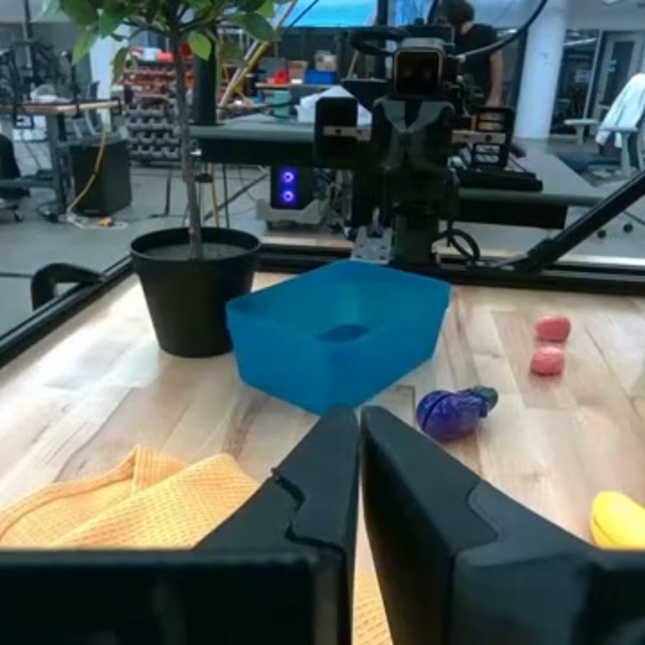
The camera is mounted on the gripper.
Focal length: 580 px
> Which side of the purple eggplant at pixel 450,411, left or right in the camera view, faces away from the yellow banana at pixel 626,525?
Left.
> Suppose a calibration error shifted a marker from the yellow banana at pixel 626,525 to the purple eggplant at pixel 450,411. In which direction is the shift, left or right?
Left.
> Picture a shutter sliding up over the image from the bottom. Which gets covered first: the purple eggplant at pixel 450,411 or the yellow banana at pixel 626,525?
The yellow banana.
